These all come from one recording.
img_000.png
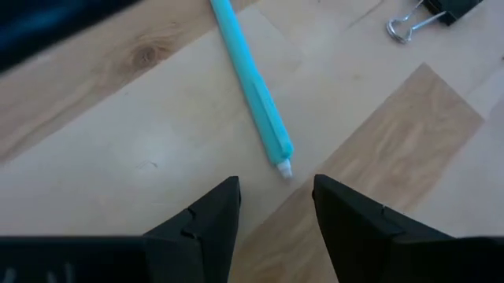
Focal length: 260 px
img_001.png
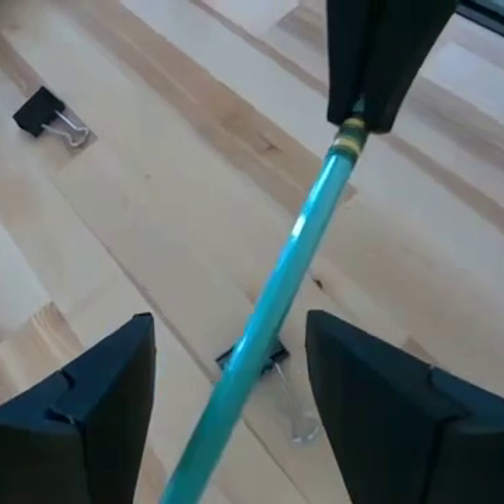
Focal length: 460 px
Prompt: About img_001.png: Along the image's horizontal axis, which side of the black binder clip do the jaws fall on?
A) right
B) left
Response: A

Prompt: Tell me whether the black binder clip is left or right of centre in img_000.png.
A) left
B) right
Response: B

